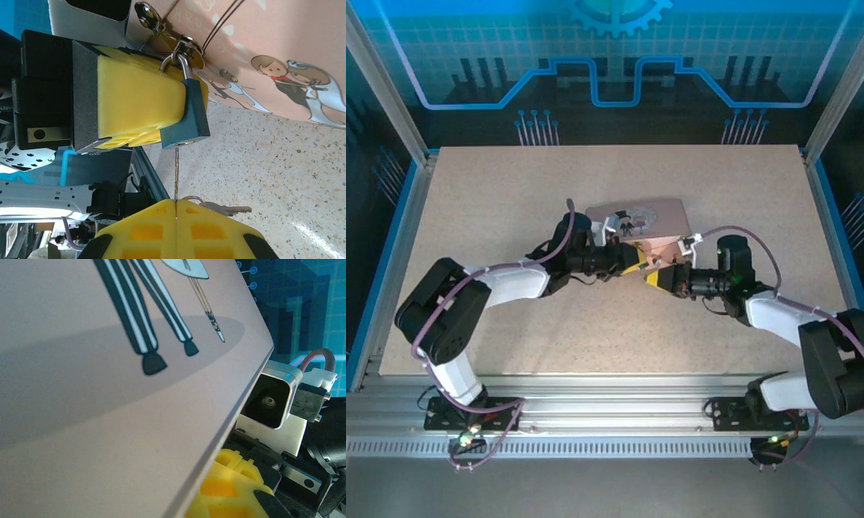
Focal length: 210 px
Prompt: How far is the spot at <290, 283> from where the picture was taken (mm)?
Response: 513

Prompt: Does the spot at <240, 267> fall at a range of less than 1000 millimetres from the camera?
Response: Yes

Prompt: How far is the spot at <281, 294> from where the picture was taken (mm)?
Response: 527

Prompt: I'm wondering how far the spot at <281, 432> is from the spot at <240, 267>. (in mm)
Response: 532

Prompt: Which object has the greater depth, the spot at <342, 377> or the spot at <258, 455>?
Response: spot at <342, 377>

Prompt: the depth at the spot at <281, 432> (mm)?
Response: 161

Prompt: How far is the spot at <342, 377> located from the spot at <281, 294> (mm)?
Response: 257

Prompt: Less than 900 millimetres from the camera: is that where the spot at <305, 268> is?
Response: Yes

